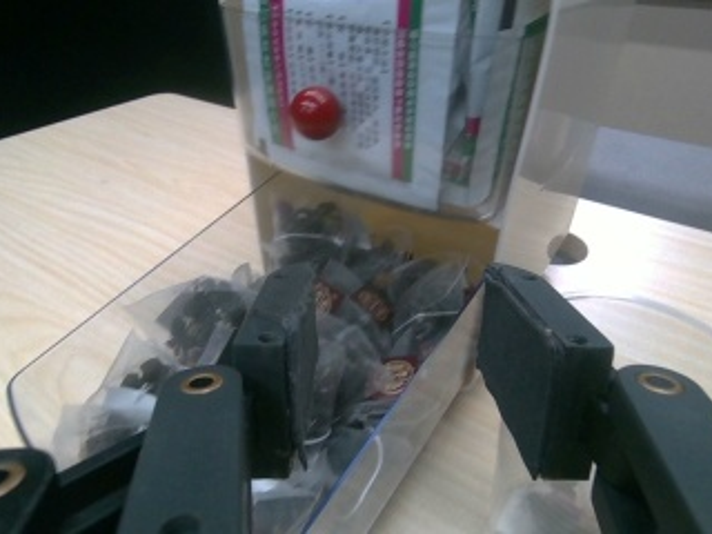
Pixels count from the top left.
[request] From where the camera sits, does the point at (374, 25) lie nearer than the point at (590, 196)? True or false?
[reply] true
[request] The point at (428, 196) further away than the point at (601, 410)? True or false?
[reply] true
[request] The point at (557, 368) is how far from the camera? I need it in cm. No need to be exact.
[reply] Around 7 centimetres.
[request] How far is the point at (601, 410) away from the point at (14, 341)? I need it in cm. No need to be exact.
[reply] ~30 centimetres
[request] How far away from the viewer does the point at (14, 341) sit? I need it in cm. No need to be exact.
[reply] Its depth is about 27 centimetres.
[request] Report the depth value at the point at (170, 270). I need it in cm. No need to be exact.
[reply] Estimated at 20 centimetres.
